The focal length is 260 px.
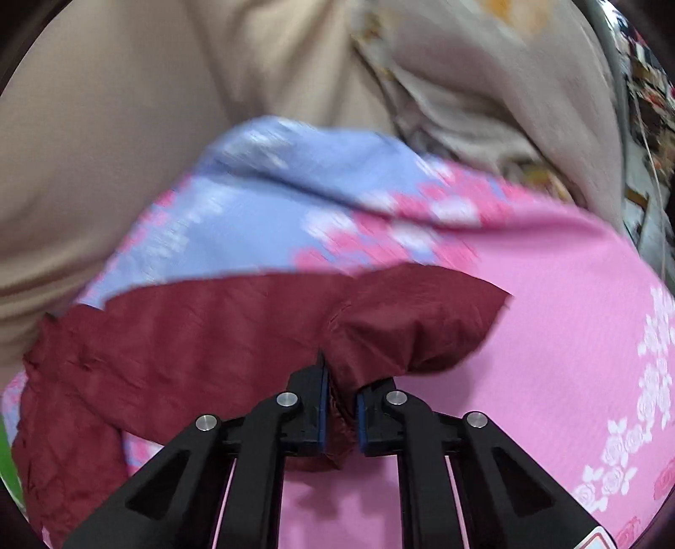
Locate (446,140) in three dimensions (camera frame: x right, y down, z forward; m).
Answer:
(0.127, -0.164, 0.250)

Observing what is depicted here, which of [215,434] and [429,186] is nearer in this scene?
[215,434]

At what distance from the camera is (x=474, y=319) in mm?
95

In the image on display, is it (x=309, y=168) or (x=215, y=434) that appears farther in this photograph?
(x=309, y=168)

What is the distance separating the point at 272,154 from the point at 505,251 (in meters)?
0.264

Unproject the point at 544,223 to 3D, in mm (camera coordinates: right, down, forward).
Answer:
(183, -53, 172)

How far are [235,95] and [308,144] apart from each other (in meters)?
0.210

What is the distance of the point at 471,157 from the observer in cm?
22.4

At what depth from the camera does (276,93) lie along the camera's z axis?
0.287 meters

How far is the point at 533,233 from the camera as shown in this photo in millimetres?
174

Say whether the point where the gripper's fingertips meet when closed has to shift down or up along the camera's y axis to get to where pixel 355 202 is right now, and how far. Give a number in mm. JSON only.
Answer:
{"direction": "up", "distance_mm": 111}

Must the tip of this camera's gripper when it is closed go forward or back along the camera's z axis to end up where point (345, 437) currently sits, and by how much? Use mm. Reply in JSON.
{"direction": "back", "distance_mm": 37}

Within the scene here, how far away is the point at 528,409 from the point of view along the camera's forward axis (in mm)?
105

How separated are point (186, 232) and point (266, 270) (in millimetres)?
145

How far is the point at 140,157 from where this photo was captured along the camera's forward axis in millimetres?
287

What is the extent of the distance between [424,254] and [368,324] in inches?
4.93

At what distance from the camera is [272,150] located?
27.3 cm

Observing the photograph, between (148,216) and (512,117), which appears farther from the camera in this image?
(148,216)

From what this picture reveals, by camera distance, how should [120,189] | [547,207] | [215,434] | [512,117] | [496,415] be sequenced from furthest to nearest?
[120,189]
[512,117]
[547,207]
[496,415]
[215,434]

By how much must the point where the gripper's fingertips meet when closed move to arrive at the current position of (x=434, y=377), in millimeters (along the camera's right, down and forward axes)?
(56, 18, 9)

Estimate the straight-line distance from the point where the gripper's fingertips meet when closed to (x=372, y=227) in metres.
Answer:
0.125

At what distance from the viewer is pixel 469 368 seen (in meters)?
0.134

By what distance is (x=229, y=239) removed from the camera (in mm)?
247

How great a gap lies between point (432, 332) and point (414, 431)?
3.9 centimetres

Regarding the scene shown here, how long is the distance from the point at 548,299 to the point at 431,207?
126 millimetres

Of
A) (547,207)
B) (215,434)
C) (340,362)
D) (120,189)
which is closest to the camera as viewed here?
(215,434)

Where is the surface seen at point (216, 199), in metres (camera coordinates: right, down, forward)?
(-0.145, -0.102, 0.280)
